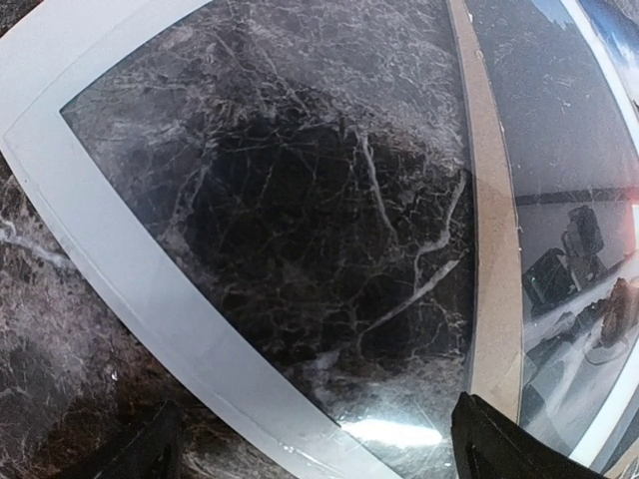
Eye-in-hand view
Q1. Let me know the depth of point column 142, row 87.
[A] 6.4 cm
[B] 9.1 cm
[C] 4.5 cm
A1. B

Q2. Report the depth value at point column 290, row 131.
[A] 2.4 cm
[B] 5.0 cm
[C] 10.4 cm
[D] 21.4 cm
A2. C

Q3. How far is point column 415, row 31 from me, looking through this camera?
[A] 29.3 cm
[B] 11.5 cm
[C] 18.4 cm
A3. B

